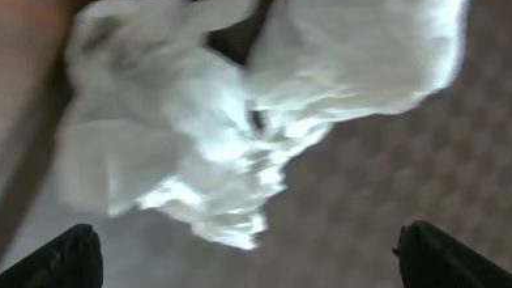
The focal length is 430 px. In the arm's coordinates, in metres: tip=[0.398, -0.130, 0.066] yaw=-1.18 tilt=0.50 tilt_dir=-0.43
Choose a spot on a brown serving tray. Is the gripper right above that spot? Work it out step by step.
Brown serving tray: at (507, 164)
Where the gripper would land: (192, 184)
Offset right in the picture ≈ 0.183 m
Offset up in the picture ≈ -0.019 m, ignoring height (the point only appears above the landing spot because of the viewpoint)
Picture right, in the arm's axes = (cos(yaw), sin(yaw)) = (cos(-1.18), sin(-1.18)) = (0.381, -0.925)
Picture up, in the arm's axes = (-sin(yaw), cos(yaw)) = (0.925, 0.381)
Move = offset right × picture right + offset up × picture up = 0.183 × (0.381, -0.925) + (-0.019) × (0.925, 0.381) = (0.052, -0.177) m
Goal = tip + move = (0.398, -0.130) + (0.052, -0.177) = (0.450, -0.307) m
Length of the move = √(0.052² + (-0.177)²) = 0.184 m
Lined up (within 0.02 m)? 0.184 ≥ 0.02, so no
